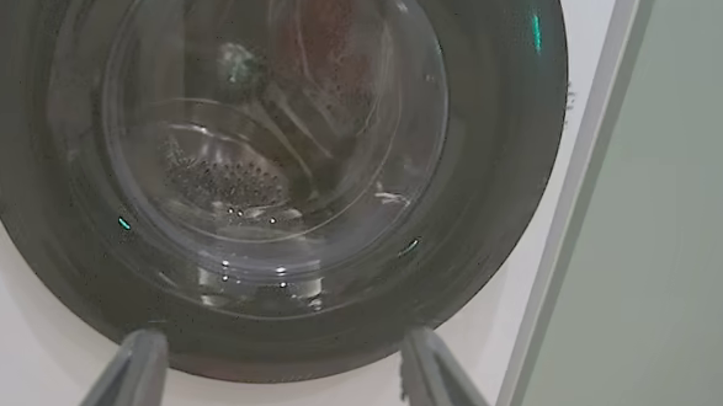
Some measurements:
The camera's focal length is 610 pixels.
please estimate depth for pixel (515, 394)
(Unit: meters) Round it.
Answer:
About 0.76 m.
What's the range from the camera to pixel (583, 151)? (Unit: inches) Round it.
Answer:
About 25 in.
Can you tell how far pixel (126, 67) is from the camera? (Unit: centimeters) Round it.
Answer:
About 50 cm.
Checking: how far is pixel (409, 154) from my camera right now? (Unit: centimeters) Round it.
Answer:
About 58 cm.
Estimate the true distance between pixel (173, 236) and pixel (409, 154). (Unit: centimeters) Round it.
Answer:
About 23 cm.
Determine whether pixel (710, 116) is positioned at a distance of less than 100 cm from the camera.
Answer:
Yep.
